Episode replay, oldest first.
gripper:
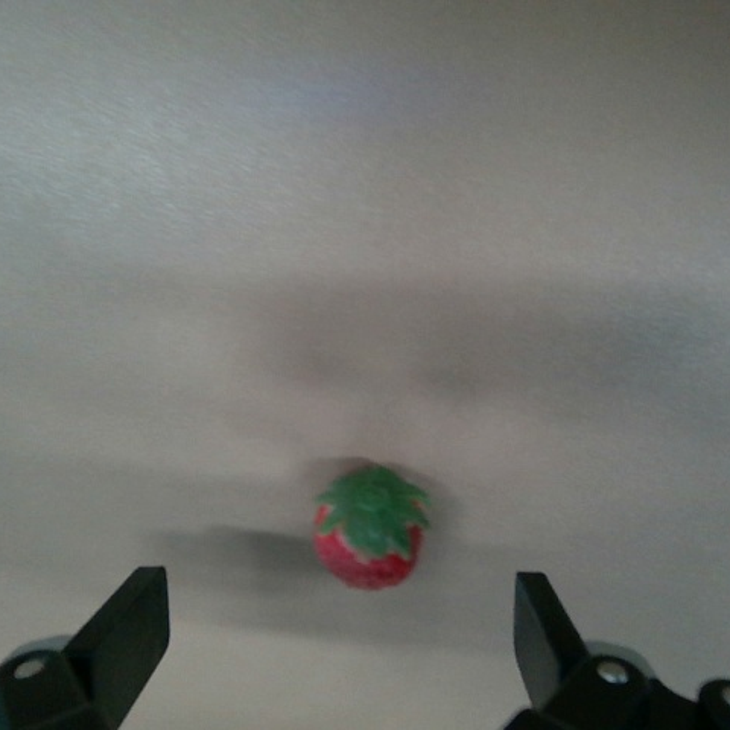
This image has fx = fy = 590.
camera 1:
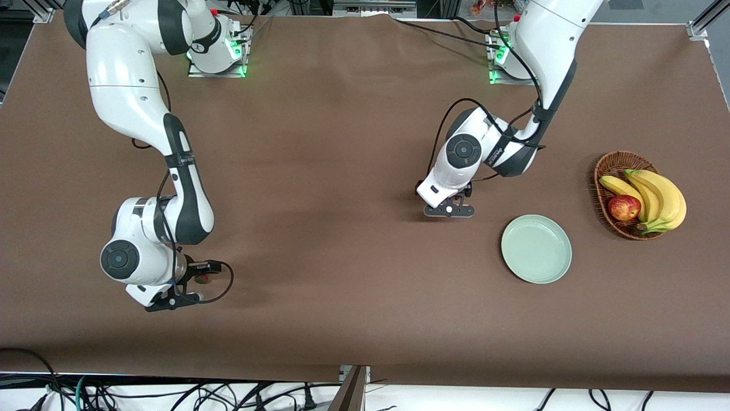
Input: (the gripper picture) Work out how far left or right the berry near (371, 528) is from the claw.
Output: right by 7 mm
